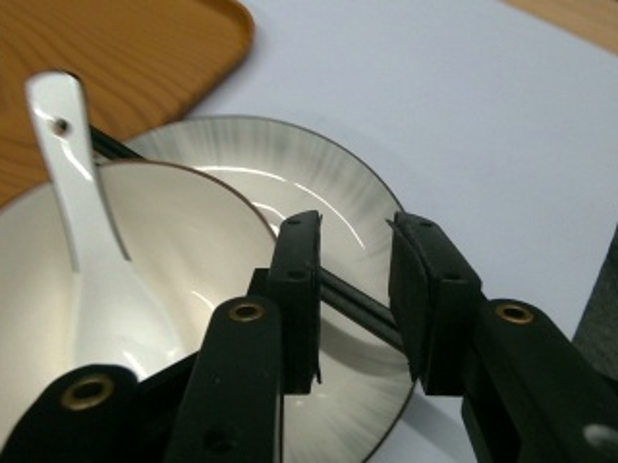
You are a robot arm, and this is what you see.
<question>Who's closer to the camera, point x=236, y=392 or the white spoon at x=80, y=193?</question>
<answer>point x=236, y=392</answer>
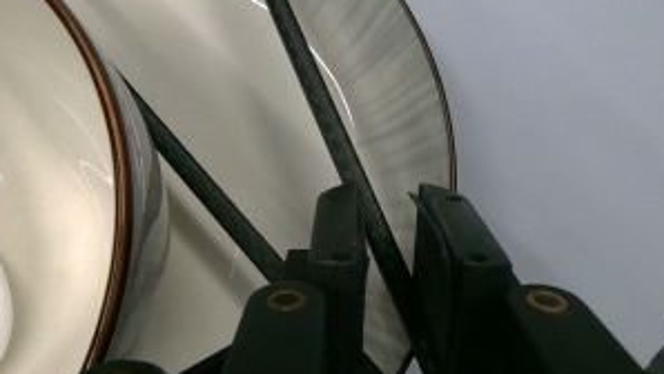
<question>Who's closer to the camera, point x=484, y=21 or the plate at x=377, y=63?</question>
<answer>the plate at x=377, y=63</answer>
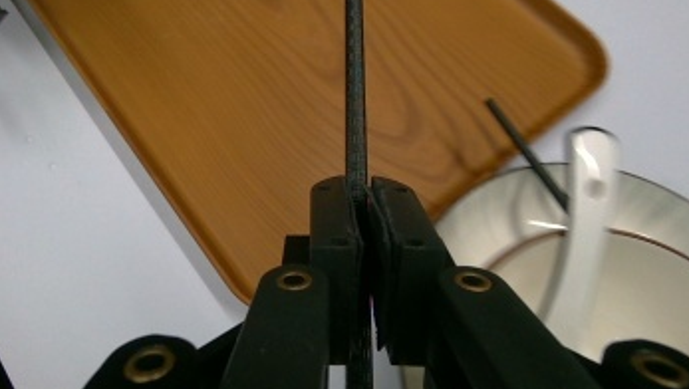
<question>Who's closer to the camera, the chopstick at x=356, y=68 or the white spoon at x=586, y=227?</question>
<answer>the chopstick</answer>
